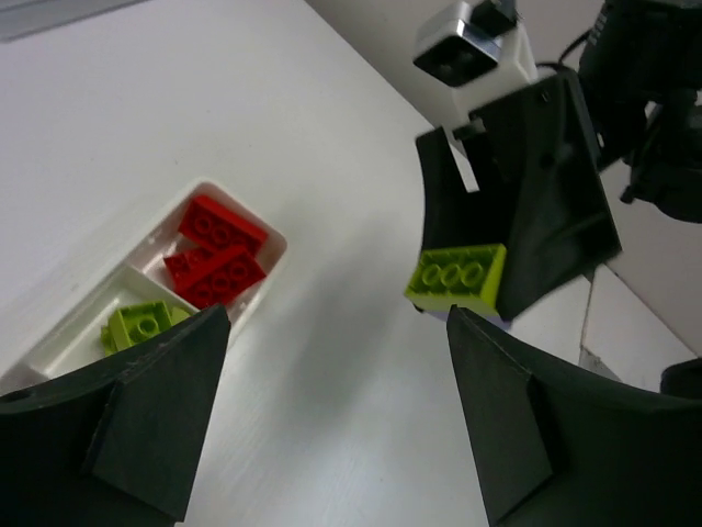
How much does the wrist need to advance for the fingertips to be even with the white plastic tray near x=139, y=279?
11.1 centimetres

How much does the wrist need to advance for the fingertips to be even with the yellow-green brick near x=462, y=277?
5.7 centimetres

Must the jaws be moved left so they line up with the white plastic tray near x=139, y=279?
yes

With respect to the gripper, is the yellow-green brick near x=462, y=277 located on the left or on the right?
right

